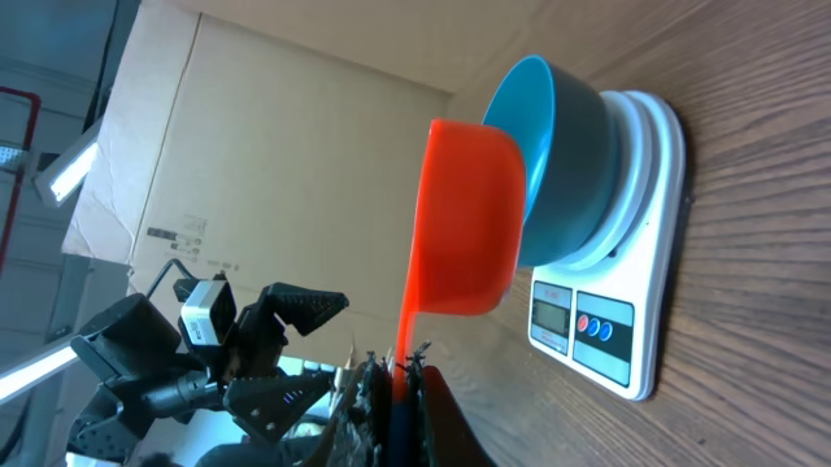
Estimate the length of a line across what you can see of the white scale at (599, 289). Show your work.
Physical size ≈ 20.9 cm
Edges: (585, 376), (629, 92)
Size in pixels = sqrt((629 - 585)^2 + (376 - 92)^2) = 287 px
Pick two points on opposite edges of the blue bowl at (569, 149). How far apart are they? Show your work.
Physical size ≈ 14.4 cm
Edges: (530, 55), (579, 245)
Size in pixels = sqrt((579 - 530)^2 + (245 - 55)^2) = 196 px
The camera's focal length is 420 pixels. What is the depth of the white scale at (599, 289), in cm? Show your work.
Distance = focal length * physical size / size in pixels = 420 * 20.9 / 287 = 30.6 cm
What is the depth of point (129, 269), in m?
1.055
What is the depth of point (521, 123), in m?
0.385
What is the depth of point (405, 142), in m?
1.094
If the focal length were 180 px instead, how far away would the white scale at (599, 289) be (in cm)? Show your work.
Distance = focal length * physical size / size in pixels = 180 * 20.9 / 287 = 13.1 cm
